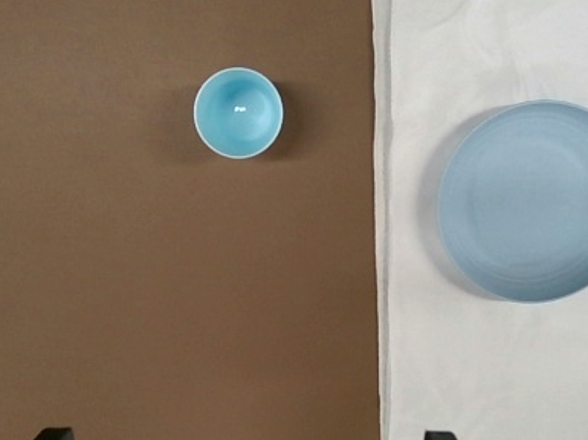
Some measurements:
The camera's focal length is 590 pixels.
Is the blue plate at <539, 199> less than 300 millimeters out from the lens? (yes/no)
No.

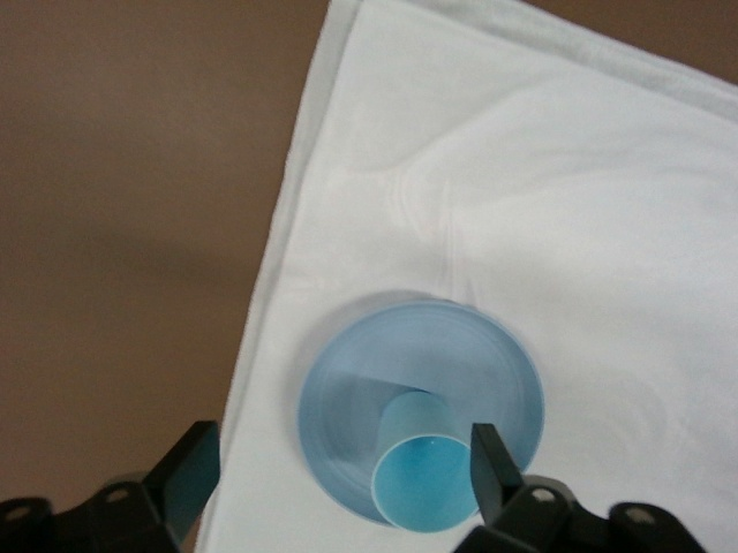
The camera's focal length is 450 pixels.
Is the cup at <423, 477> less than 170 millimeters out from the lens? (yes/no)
No.

